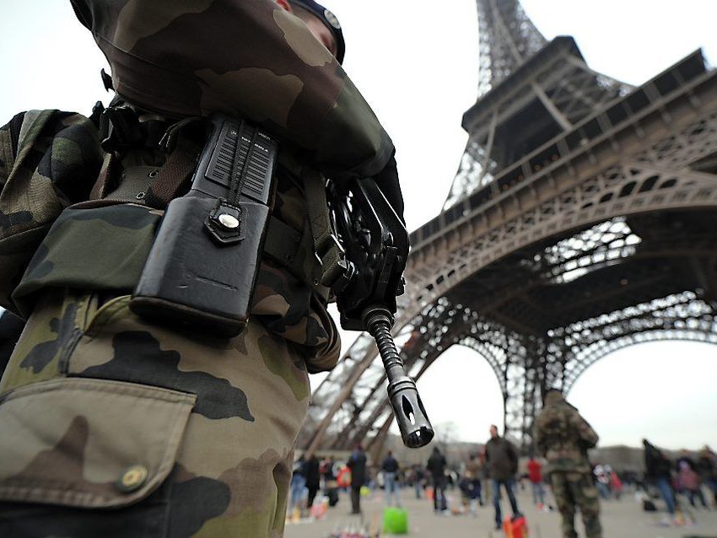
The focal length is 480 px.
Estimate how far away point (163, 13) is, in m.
0.399
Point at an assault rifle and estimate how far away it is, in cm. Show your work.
Pixel: (374, 290)
Edge pixels: (352, 181), (413, 448)
Apparent span = √((413 - 352)² + (448 - 181)²) = 274 px
True span ≈ 33.5 cm
Depth = focal length × true span / apparent span = 480 × 33.5 / 274 = 58.7 cm
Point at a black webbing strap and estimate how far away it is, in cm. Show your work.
Pixel: (321, 230)
Edge pixels: (310, 168), (331, 286)
Apparent span = √((331 - 310)² + (286 - 168)²) = 120 px
True span ≈ 12.1 cm
Depth = focal length × true span / apparent span = 480 × 12.1 / 120 = 48.4 cm
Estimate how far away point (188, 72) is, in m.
0.428
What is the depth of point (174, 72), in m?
0.432
